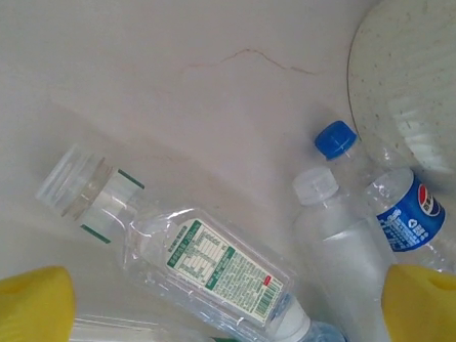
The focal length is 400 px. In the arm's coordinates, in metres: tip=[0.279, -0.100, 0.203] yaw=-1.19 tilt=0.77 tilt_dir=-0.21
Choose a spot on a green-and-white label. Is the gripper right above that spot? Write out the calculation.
Green-and-white label: pixel (190, 255)
Where the gripper would land: (103, 240)
Offset right in the picture ≈ 0.044 m
Offset up in the picture ≈ -0.009 m
Picture right, in the arm's axes = (cos(yaw), sin(yaw)) = (cos(-1.19), sin(-1.19)) = (0.372, -0.928)
Picture up, in the arm's axes = (-sin(yaw), cos(yaw)) = (0.928, 0.372)
Move = offset right × picture right + offset up × picture up = 0.044 × (0.372, -0.928) + (-0.009) × (0.928, 0.372) = (0.008, -0.044) m
Target = tip + move = (0.279, -0.100) + (0.008, -0.044) = (0.287, -0.144) m
Length of the move = √(0.008² + (-0.044)²) = 0.045 m
Lined up (within 0.02 m)? 0.045 ≥ 0.02, so no
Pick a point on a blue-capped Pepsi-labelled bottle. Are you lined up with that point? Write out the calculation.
Blue-capped Pepsi-labelled bottle: pixel (389, 193)
Where the gripper would land: (103, 240)
Offset right in the picture ≈ 0.219 m
Offset up in the picture ≈ 0.025 m
Picture right, in the arm's axes = (cos(yaw), sin(yaw)) = (cos(-1.19), sin(-1.19)) = (0.372, -0.928)
Picture up, in the arm's axes = (-sin(yaw), cos(yaw)) = (0.928, 0.372)
Move = offset right × picture right + offset up × picture up = 0.219 × (0.372, -0.928) + 0.025 × (0.928, 0.372) = (0.105, -0.194) m
Target = tip + move = (0.279, -0.100) + (0.105, -0.194) = (0.384, -0.294) m
Length of the move = √(0.105² + (-0.194)²) = 0.221 m
Lined up (within 0.02 m)? 0.221 ≥ 0.02, so no
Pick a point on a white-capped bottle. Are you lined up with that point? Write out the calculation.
White-capped bottle: pixel (338, 245)
Where the gripper would land: (103, 240)
Offset right in the picture ≈ 0.181 m
Offset up in the picture ≈ -0.014 m
Picture right, in the arm's axes = (cos(yaw), sin(yaw)) = (cos(-1.19), sin(-1.19)) = (0.372, -0.928)
Picture up, in the arm's axes = (-sin(yaw), cos(yaw)) = (0.928, 0.372)
Move = offset right × picture right + offset up × picture up = 0.181 × (0.372, -0.928) + (-0.014) × (0.928, 0.372) = (0.054, -0.173) m
Target = tip + move = (0.279, -0.100) + (0.054, -0.173) = (0.333, -0.273) m
Length of the move = √(0.054² + (-0.173)²) = 0.181 m
Lined up (within 0.02 m)? 0.181 ≥ 0.02, so no
